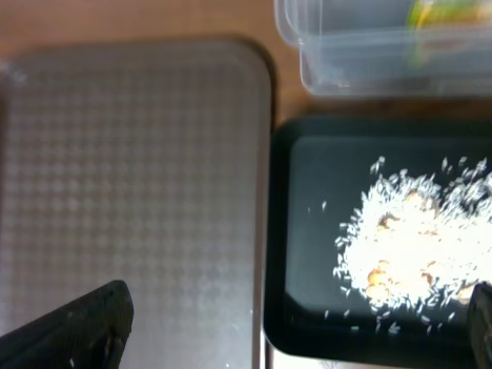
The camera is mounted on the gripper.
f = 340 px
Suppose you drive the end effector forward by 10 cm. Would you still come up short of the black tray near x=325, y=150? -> yes
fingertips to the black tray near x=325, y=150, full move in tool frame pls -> 2.5 cm to the right, 2.5 cm down, 21.6 cm forward
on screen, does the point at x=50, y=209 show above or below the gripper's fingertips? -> above
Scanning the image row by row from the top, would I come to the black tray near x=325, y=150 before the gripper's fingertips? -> yes
